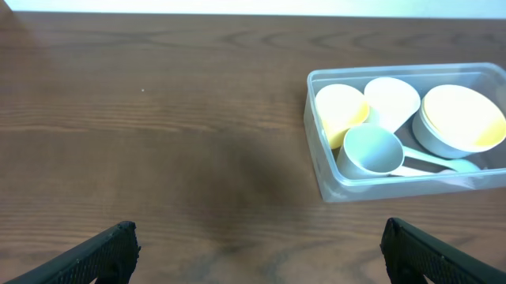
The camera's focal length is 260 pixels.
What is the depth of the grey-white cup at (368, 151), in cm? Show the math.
Real size: about 8.4 cm
Edges: (339, 151), (403, 151)
Apparent size = 403 - 339 = 64 px
Distance from the camera = focal length * real size / apparent size = 260 * 8.4 / 64 = 34.1 cm
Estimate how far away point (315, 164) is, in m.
0.388
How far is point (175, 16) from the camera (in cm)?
61.4
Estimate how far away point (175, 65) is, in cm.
52.2
